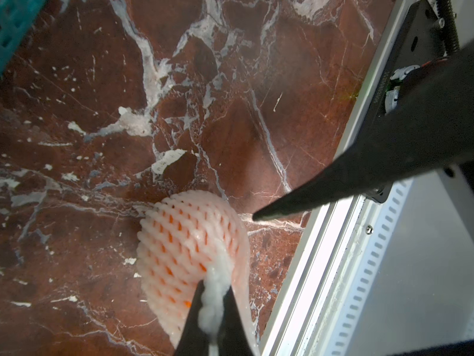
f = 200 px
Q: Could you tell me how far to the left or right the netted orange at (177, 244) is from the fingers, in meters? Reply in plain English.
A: Lining my fingers up with the netted orange at (177, 244) takes a sideways move of 0.018 meters left.
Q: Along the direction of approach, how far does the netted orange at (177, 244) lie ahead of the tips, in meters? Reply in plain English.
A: Measured along the approach axis, the fingertips are short of the netted orange at (177, 244) by 0.011 meters.
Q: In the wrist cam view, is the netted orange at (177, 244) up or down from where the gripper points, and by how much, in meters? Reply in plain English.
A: In the end effector frame, the vertical misalignment between the approach axis and the netted orange at (177, 244) is 0.017 meters up.
